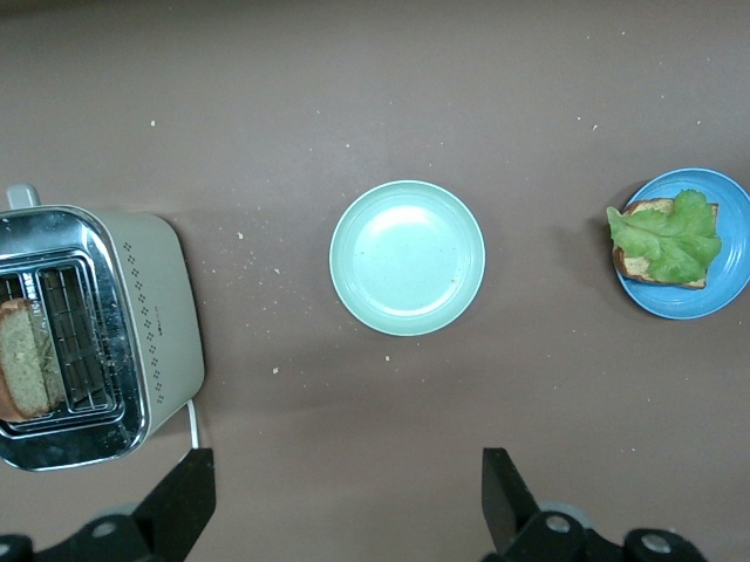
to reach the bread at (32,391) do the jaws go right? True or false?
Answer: False.
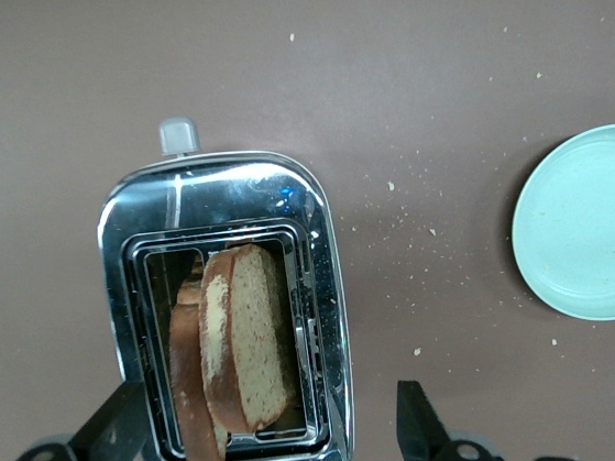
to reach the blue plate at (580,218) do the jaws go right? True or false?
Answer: True.
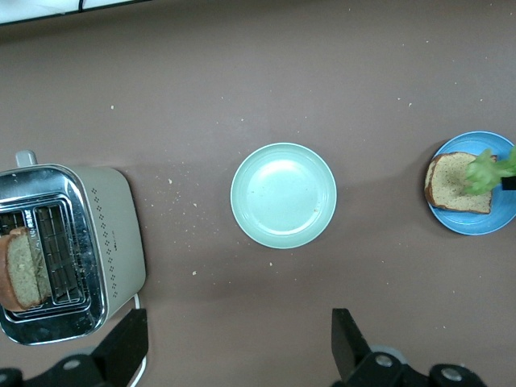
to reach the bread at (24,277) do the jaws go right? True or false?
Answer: False.
